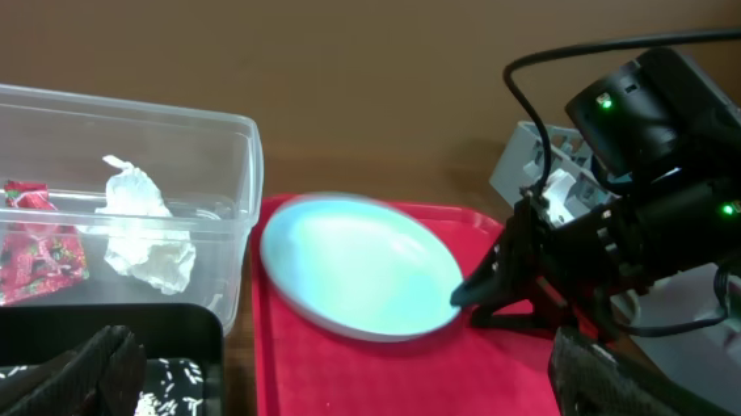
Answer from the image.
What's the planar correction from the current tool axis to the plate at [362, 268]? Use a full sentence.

The sideways and vertical offset from the gripper's axis to the plate at [362, 268] is 1.5 centimetres right and 16.4 centimetres down.

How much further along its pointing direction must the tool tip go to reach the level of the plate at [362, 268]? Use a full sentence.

The approach depth from the fingertips to the plate at [362, 268] is about 26.0 centimetres.

